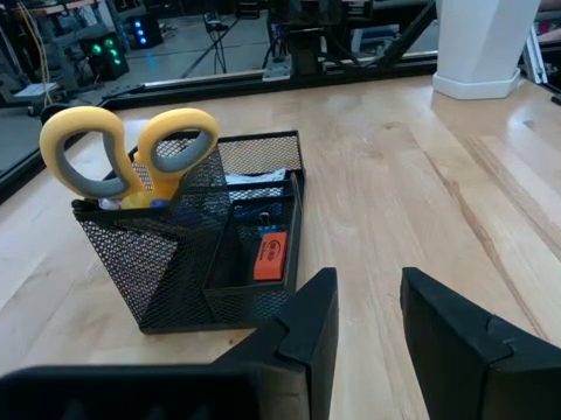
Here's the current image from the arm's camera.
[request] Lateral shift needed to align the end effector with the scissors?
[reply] Left: 12.3 centimeters
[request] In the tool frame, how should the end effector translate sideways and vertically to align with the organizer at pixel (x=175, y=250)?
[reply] Left: 10.1 centimeters, then down: 4.0 centimeters
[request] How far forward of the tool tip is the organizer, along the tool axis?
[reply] 10.4 centimeters
